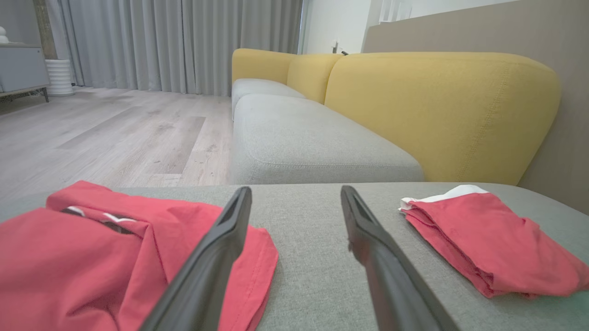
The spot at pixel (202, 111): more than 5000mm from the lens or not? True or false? false
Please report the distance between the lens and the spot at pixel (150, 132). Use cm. Around 158.1cm.
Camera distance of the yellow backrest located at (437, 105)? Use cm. Roughly 70.8cm from the viewpoint.
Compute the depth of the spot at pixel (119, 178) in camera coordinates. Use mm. Maybe 1002mm.
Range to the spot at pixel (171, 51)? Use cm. 287.2cm from the camera.
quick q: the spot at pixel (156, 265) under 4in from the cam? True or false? false
